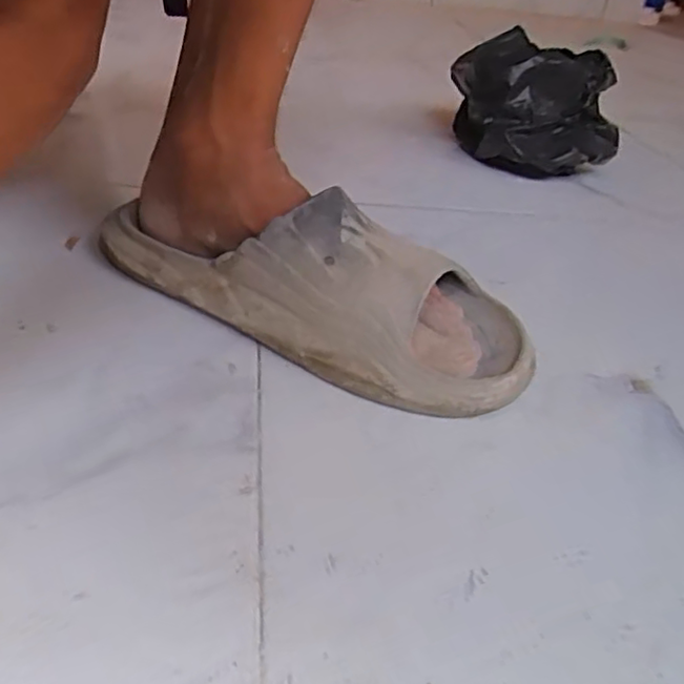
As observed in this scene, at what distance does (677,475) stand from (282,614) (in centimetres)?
22.3

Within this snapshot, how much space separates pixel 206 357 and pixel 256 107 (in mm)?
151

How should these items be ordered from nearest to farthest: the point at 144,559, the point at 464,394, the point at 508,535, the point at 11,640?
the point at 11,640, the point at 144,559, the point at 508,535, the point at 464,394

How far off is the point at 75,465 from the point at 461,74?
63.1 centimetres

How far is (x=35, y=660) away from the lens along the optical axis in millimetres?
252

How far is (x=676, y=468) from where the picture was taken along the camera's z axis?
390mm

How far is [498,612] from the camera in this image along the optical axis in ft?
0.99

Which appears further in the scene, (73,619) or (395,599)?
(395,599)

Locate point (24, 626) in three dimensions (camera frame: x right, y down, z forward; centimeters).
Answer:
(-12.0, 10.7, 26.1)

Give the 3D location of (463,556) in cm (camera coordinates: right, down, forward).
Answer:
(5.2, 9.3, 32.2)

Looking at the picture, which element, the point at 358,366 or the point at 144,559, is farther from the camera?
the point at 358,366

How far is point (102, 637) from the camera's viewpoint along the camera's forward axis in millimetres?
265

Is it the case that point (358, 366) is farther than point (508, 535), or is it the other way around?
point (358, 366)

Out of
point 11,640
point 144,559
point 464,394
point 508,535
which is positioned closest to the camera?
point 11,640

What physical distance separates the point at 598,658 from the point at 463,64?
0.66 m

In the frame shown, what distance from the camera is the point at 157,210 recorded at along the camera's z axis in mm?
459

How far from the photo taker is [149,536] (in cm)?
30.6

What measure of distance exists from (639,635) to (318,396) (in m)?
0.19

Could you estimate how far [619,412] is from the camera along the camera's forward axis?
42.9 centimetres

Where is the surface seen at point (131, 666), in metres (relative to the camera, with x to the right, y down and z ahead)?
(-0.078, 0.118, 0.259)

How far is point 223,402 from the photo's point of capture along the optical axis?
0.38 metres

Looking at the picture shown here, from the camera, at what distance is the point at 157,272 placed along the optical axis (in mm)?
454

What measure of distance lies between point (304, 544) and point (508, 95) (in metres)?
0.56
